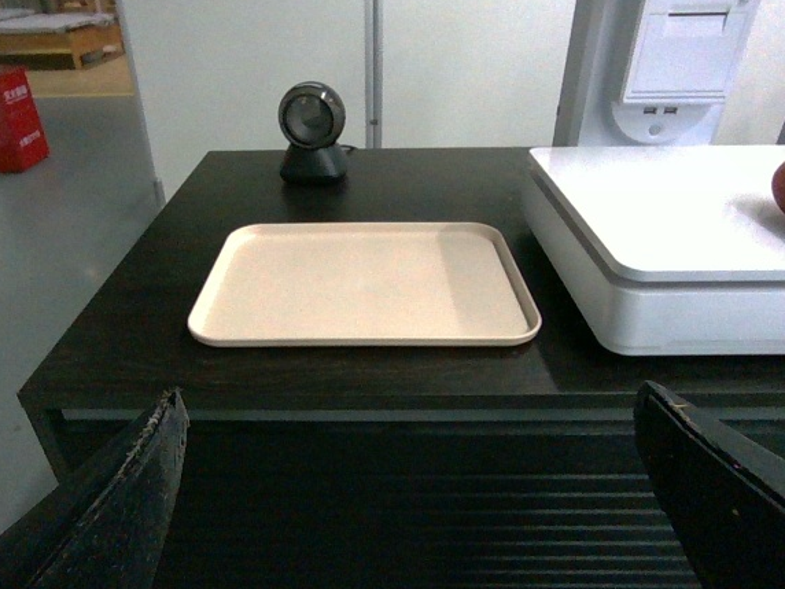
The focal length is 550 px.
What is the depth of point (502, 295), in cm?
51.9
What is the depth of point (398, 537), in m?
0.485
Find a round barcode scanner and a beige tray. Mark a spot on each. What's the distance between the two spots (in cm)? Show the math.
Round barcode scanner: pixel (310, 109), depth ≈ 74.6 cm
Beige tray: pixel (341, 283), depth ≈ 54.6 cm
Offset in the image plane ≈ 24.1 cm
Depth offset = 74.6 - 54.6 = 20.0 cm
Straight-line distance = √(offset in the image plane² + depth offset²) = √(24.1² + 20.0²) = 31.3 cm
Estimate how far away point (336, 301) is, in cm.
51.9
